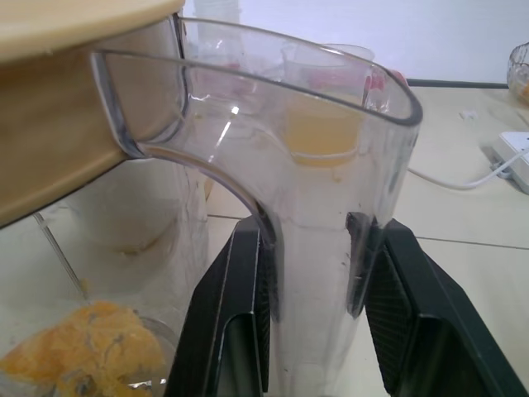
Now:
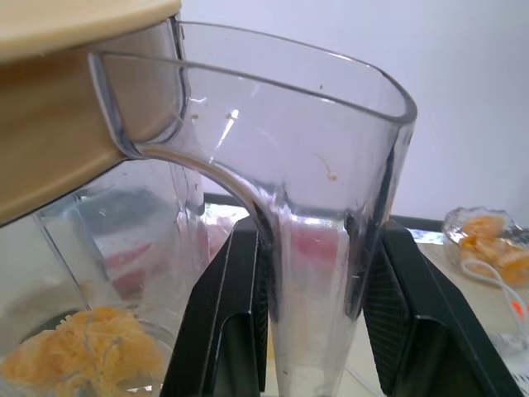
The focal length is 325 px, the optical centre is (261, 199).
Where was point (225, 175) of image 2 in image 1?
moved
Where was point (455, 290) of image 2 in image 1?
on the gripper
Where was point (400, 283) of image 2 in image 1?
on the gripper
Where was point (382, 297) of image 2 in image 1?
on the gripper
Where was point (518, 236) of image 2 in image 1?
out of view
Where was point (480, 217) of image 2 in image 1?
out of view
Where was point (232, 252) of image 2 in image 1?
on the gripper
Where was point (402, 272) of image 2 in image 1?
on the gripper
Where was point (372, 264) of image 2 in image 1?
on the gripper
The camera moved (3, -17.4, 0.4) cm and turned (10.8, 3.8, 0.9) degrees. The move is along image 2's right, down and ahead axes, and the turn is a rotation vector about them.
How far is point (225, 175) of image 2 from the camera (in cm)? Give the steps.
In image 1: it moved, so can't triangulate
Estimated depth ≈ 7.6 cm
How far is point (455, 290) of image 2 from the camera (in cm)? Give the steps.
In image 1: it moves with the camera, so can't triangulate
Estimated depth ≈ 6.3 cm
